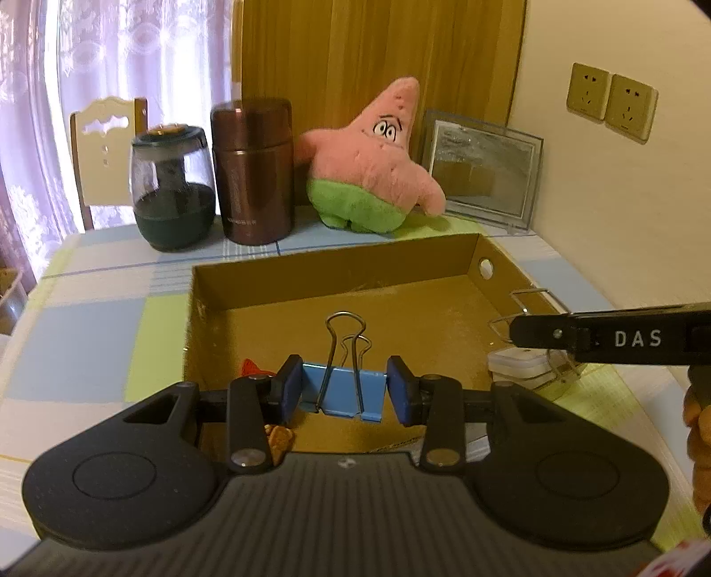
Estimate the distance from the camera to the open cardboard box at column 337, row 288. [cm] Number only. 37.0
Estimate the distance from the camera to the brown flask at column 253, row 173. [cm] Number only. 39.5
Estimate the distance from the camera to the pink plush star at column 377, row 164. [cm] Number only. 41.2
Estimate the distance from the camera to the blue binder clip at column 344, row 393. [cm] Number only. 14.0
